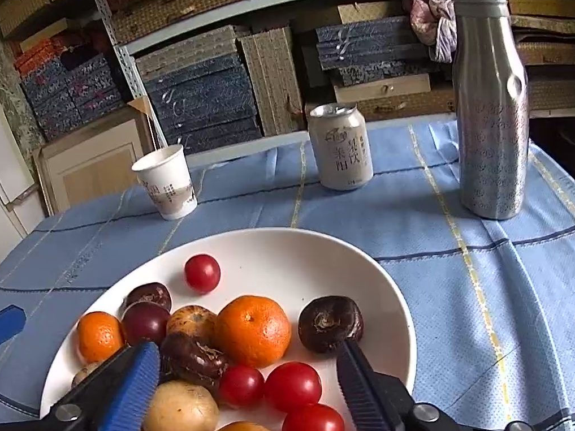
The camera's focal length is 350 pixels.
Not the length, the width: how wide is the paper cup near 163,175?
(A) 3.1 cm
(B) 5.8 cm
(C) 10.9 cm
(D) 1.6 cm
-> (B) 5.8 cm
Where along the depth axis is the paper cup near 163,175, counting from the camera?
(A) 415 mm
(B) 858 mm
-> (A) 415 mm
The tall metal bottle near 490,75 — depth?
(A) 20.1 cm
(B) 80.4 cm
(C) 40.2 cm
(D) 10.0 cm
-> (A) 20.1 cm
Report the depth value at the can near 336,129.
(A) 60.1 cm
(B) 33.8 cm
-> (B) 33.8 cm
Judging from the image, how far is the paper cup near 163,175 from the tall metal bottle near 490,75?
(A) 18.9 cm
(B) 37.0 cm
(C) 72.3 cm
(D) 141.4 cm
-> (B) 37.0 cm
